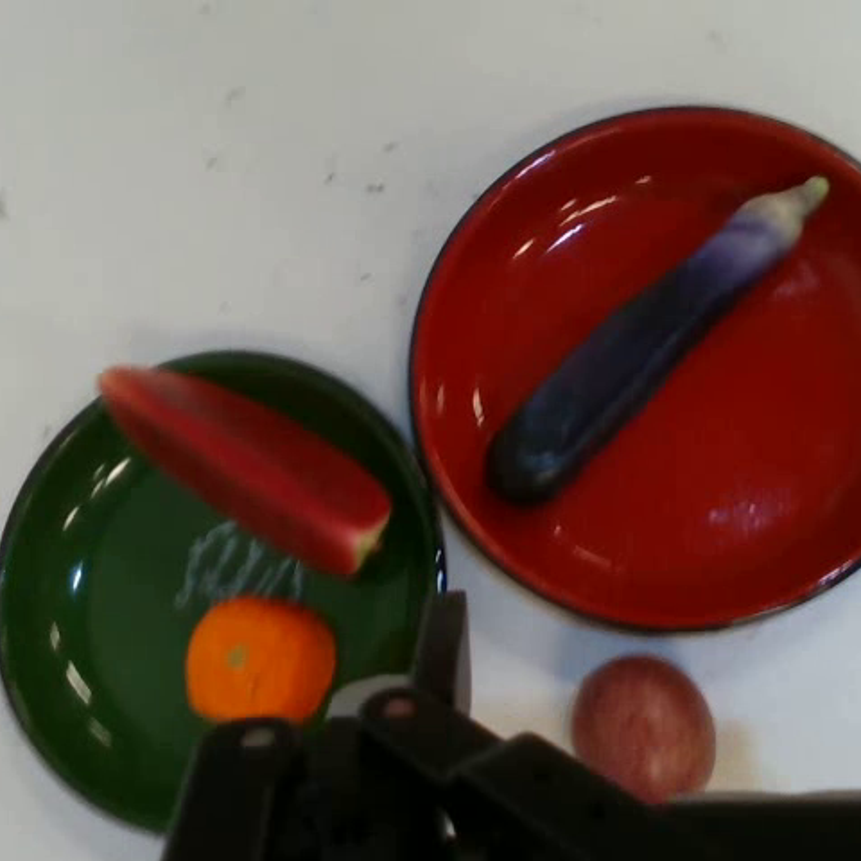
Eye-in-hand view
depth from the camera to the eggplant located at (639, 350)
roughly 19.5 in
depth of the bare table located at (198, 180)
roughly 23.4 in
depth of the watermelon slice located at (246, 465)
roughly 18.4 in
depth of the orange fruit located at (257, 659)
roughly 18.5 in
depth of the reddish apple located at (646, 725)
roughly 17.3 in
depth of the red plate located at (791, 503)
roughly 19.7 in
